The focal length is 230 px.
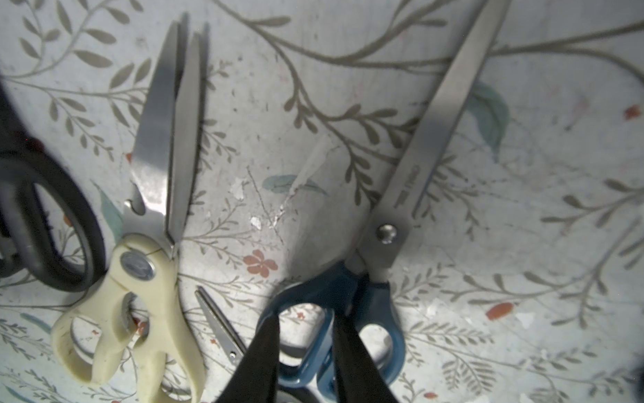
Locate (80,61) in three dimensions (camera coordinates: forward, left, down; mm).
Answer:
(76, 86, -46)

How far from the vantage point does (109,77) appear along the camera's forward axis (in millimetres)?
78

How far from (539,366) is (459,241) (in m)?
0.07

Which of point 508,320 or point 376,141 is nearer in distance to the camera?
point 376,141

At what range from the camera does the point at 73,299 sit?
0.13m

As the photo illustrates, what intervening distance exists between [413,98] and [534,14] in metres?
0.03

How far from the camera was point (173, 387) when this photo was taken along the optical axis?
15.3 centimetres

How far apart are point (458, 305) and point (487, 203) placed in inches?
1.75

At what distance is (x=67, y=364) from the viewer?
13.7 centimetres

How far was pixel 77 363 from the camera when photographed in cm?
14.2

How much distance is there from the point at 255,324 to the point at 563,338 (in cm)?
13.8

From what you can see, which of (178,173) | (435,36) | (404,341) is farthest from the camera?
(404,341)

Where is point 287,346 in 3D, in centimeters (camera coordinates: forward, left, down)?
(12.5, 1.9, 7.2)

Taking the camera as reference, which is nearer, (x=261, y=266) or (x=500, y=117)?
(x=500, y=117)

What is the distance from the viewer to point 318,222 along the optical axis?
0.09 meters

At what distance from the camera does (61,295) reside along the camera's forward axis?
0.13 m

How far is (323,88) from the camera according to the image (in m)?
0.07

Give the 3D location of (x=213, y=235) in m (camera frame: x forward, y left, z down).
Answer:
(0.101, 0.048, 0.014)

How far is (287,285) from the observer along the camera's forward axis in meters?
0.11

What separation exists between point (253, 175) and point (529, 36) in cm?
9.2

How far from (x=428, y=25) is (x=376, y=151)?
3.6 centimetres

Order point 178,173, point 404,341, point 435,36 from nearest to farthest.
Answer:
point 435,36 < point 178,173 < point 404,341

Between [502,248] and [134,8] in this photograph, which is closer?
[134,8]
